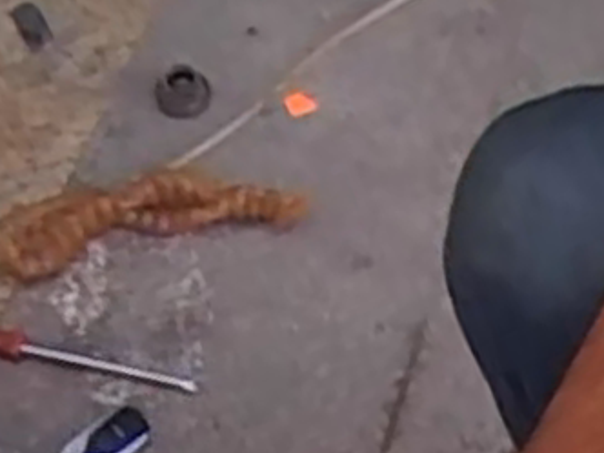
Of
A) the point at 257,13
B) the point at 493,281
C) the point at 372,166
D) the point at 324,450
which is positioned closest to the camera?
the point at 493,281

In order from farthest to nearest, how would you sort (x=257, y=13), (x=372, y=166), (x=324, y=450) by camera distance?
(x=257, y=13), (x=372, y=166), (x=324, y=450)

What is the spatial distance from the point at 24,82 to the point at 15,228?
141mm

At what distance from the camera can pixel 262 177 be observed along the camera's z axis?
102.3cm

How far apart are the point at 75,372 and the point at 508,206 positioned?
0.528 metres

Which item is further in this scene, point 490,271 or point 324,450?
point 324,450

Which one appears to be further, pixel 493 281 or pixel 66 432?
pixel 66 432

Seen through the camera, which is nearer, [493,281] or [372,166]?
[493,281]

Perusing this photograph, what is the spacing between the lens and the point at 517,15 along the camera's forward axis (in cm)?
113.4

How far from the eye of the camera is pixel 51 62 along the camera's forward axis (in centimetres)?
108.6

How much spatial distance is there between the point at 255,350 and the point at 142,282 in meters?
0.098

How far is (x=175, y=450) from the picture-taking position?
0.926 metres

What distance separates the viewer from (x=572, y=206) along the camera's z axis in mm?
488

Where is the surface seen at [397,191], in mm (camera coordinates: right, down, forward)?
(74, -27, 1018)

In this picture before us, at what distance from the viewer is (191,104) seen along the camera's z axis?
105.7 centimetres

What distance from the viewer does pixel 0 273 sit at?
3.214ft

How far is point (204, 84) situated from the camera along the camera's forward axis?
1.063m

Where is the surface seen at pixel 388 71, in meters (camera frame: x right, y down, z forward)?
(0.072, -0.129, 1.098)

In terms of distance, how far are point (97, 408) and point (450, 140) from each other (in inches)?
13.42

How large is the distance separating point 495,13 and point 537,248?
677 millimetres

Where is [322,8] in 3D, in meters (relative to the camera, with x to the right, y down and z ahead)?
(0.019, -0.194, 1.169)

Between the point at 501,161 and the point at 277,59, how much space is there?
2.049 feet

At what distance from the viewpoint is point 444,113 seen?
1054 mm
